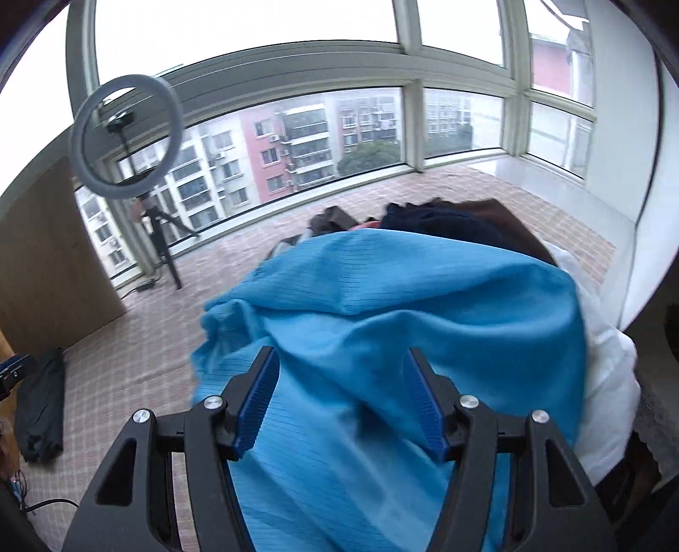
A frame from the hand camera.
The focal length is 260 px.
I want to know how far the spot at <176, 111> is from the camera. Answer: 30.7 cm
I want to know how far the spot at <182, 325> is from the camera. Answer: 43.0 cm
I want to know how far the spot at <512, 188> is from the camera. Answer: 69.0 cm
I want to know how far the spot at <455, 403> is from the camera. Answer: 7.1 cm
I want to know how far the spot at <223, 203> is from the camera. Answer: 64.9 cm
